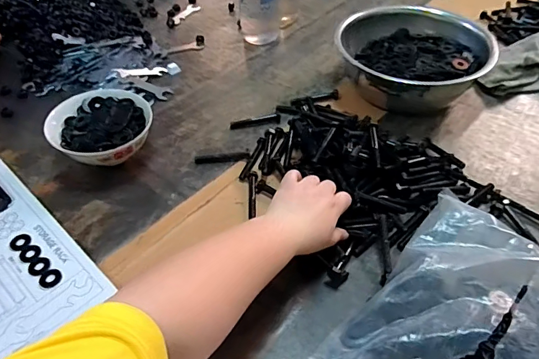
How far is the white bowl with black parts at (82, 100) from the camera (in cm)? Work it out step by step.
Endpoints: (42, 127), (150, 127)
Actual span ~ 15.5 cm
Apparent span = 150 - 42 = 108 px
Focal length ~ 420 px
Distance = focal length * actual span / apparent span = 420 * 15.5 / 108 = 60.3 cm
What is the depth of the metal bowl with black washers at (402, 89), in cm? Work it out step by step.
Endpoints: (335, 46), (498, 46)
Actual span ~ 26.8 cm
Apparent span = 498 - 335 = 163 px
Distance = focal length * actual span / apparent span = 420 * 26.8 / 163 = 69.1 cm
